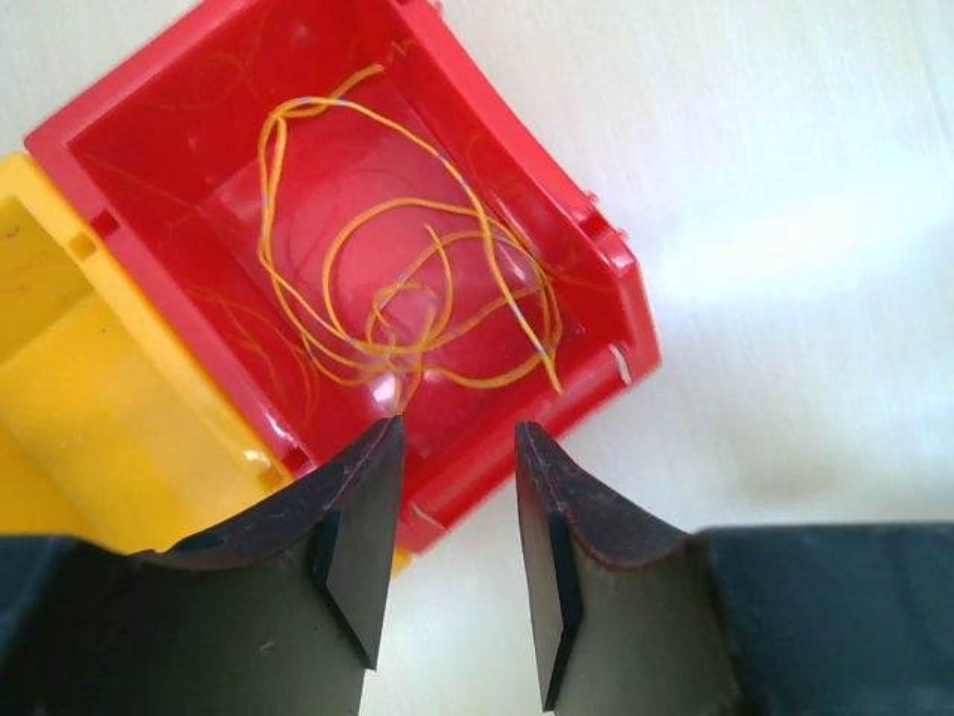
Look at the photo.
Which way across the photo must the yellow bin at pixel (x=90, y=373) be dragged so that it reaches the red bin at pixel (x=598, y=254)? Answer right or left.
right
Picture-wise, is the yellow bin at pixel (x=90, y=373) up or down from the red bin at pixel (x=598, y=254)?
down
